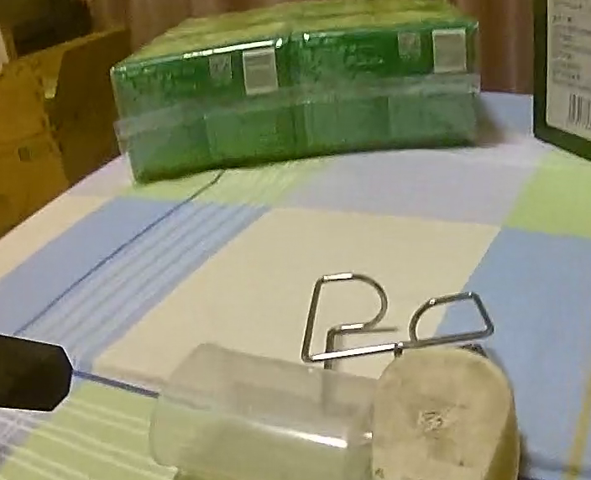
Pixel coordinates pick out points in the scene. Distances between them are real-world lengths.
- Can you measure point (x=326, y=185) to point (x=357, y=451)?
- roughly 26 centimetres
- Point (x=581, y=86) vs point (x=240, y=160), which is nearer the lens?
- point (x=581, y=86)
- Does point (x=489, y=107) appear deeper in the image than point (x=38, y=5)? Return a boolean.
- false
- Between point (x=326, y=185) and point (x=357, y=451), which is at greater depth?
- point (x=326, y=185)
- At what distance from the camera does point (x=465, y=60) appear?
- roughly 43 centimetres
